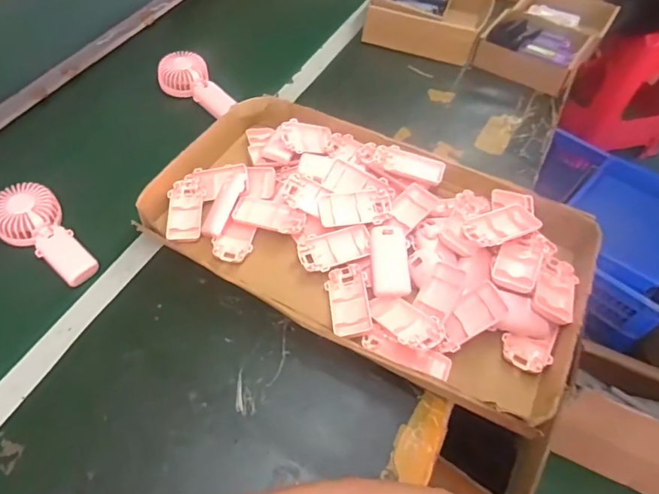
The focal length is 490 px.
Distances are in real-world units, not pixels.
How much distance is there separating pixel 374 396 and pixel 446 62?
66.0cm

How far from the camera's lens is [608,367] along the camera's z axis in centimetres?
128.0

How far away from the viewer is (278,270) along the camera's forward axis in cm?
62.0

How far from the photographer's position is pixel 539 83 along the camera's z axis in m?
0.900

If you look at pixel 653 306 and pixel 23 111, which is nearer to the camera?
pixel 23 111

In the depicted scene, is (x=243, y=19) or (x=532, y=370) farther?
(x=243, y=19)

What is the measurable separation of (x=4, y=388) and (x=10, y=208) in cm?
24.8

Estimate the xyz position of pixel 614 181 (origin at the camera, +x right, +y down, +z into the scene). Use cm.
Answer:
(74.6, -18.0, 143.0)

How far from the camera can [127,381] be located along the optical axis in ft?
1.673

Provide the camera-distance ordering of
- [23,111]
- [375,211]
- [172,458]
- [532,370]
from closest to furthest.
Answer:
[172,458]
[532,370]
[375,211]
[23,111]

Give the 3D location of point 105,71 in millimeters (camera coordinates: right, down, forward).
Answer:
(-450, -353, 912)

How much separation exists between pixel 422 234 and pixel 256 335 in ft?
0.804

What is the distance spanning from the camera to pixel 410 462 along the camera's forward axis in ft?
1.670

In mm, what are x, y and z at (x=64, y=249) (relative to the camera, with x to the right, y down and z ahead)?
(-355, 4, 606)

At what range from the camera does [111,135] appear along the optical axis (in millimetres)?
933

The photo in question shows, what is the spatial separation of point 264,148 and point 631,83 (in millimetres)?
1523

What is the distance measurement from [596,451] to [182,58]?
1229 millimetres

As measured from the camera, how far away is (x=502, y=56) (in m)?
0.905

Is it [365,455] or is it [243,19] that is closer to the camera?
[365,455]

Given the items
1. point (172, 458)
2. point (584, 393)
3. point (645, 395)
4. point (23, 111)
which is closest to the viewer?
point (172, 458)

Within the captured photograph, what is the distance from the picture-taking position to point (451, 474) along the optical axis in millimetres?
937

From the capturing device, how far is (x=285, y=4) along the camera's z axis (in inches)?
46.82

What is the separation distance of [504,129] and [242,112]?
1.409 feet
